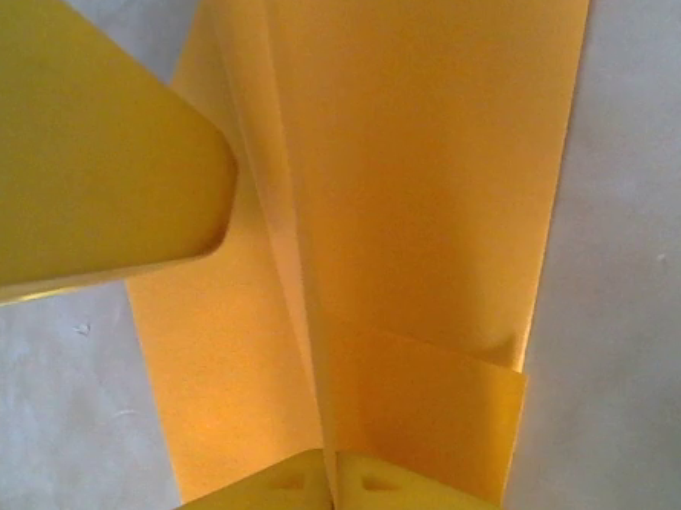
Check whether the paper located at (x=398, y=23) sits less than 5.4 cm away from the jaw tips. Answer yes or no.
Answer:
no
